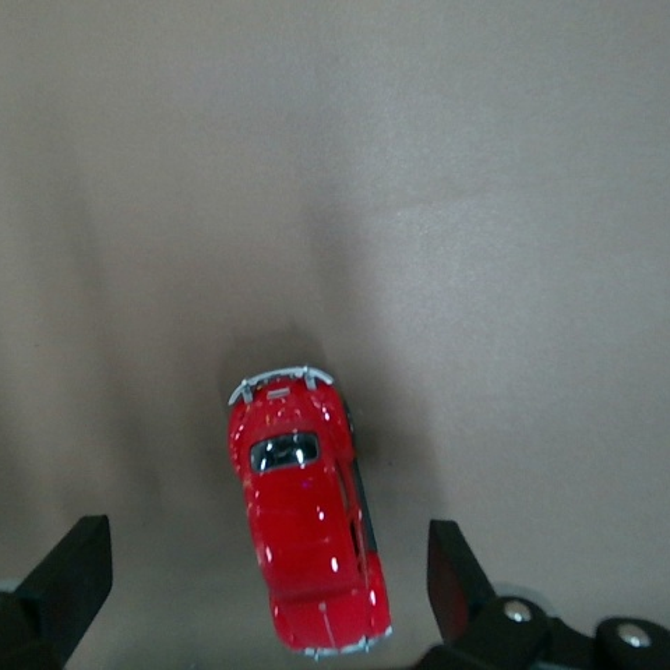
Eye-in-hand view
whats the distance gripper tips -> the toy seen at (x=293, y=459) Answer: 2.3cm
